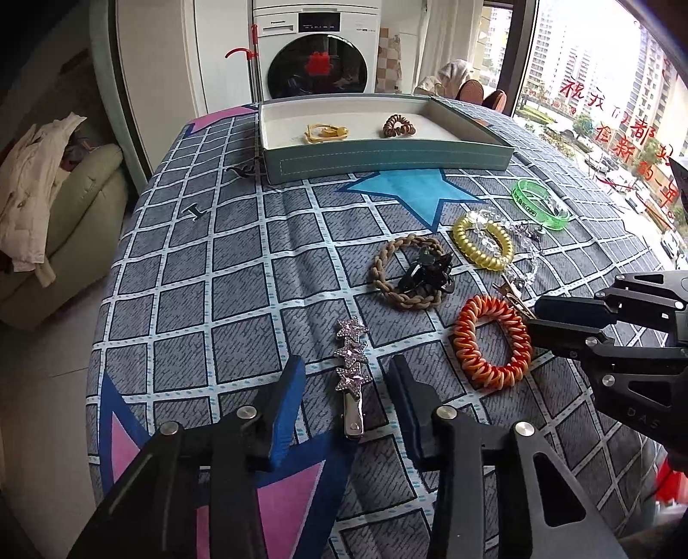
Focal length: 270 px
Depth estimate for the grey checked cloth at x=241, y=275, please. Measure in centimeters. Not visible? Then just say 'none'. 16.0 centimeters from the camera.
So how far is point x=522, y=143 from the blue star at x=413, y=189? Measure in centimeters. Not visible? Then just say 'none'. Looks like 37.3 centimeters.
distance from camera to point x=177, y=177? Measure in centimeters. It's roughly 24.1 centimeters from the lens.
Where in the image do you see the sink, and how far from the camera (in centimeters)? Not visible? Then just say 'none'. none
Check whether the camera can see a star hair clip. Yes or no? yes
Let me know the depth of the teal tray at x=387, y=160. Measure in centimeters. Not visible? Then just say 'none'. It's about 22.7 centimeters away.
